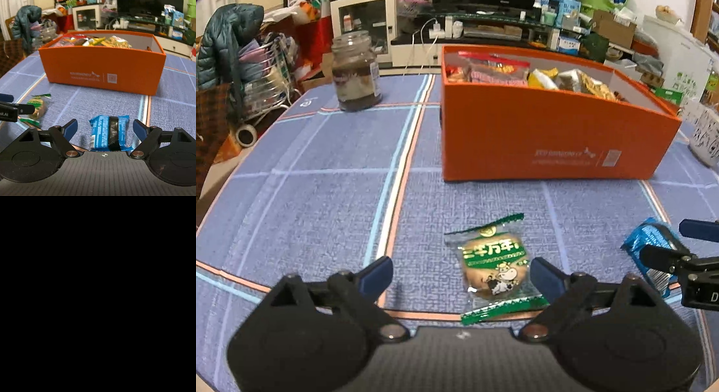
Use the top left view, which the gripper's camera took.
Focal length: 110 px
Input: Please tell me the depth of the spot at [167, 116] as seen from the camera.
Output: 7.6in.
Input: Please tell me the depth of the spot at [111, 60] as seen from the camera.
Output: 8.0in.
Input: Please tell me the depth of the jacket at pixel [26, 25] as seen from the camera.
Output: 37.4in.
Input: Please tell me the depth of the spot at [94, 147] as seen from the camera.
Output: 5.7in.
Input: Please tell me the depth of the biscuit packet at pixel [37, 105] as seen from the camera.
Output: 8.6in.
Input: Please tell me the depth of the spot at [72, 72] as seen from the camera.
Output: 10.0in.
